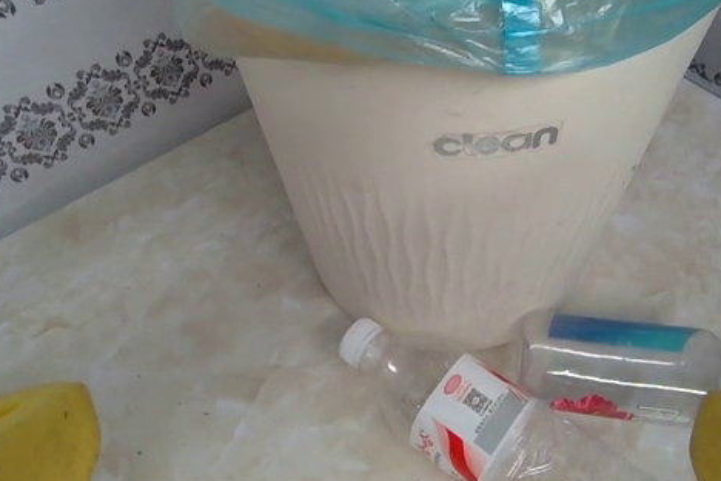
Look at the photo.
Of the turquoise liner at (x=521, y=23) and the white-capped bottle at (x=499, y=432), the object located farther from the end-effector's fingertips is the white-capped bottle.
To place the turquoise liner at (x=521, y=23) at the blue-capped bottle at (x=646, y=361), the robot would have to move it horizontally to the right in the image.
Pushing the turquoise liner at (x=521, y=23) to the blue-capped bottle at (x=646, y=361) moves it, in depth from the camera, farther
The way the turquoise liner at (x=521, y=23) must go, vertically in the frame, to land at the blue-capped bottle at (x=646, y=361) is down.
